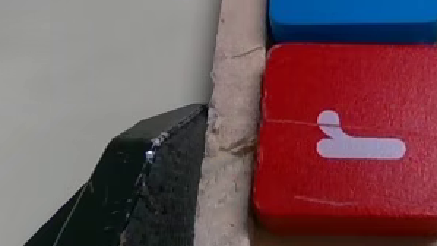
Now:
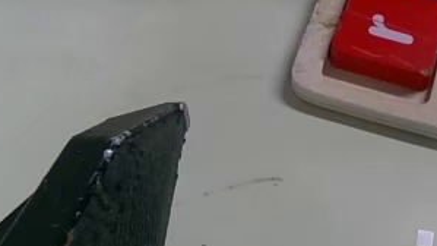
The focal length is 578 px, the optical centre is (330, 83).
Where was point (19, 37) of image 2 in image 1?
out of view
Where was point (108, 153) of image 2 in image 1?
on the gripper
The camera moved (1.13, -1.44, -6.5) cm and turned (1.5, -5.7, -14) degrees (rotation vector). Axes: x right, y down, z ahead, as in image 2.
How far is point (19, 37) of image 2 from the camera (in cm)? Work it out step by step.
In image 1: out of view, so can't triangulate
Estimated depth ≈ 17.9 cm
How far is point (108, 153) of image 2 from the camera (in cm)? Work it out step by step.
In image 1: it moves with the camera, so can't triangulate
Estimated depth ≈ 7.3 cm
